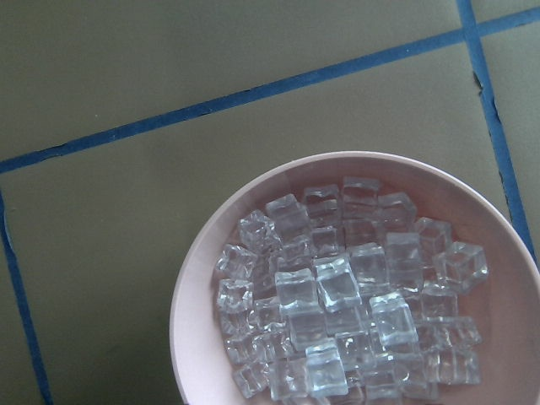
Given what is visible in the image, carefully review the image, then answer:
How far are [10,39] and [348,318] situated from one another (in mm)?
353

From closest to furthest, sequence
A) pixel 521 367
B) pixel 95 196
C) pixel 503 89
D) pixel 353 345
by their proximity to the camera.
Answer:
1. pixel 521 367
2. pixel 353 345
3. pixel 503 89
4. pixel 95 196

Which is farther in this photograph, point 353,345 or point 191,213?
point 191,213

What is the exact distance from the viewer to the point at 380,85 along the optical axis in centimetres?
29.9

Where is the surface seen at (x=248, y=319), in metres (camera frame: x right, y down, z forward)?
(-0.015, 0.080, 0.264)

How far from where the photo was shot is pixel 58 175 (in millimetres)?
328

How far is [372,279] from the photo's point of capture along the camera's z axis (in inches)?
9.86

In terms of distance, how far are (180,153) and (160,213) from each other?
0.169ft

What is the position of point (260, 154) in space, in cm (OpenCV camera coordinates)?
(-0.9, -3.7, 31.0)

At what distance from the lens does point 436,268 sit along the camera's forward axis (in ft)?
0.804

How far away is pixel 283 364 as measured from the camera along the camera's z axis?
260 mm

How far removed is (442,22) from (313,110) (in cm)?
11.5

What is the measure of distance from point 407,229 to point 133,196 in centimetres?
21.4

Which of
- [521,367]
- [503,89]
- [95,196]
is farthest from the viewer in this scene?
[95,196]

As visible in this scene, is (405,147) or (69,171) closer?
(405,147)

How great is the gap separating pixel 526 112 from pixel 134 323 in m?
0.348

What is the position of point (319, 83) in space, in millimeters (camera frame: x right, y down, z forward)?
(38, -92, 303)

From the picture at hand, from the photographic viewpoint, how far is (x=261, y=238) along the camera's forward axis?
255mm

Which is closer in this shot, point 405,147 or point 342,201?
point 342,201

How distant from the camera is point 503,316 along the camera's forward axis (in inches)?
9.11

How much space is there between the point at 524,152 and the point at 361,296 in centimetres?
16.7

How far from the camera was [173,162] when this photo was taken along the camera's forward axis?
31.7 cm

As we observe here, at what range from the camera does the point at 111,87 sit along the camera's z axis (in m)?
0.321
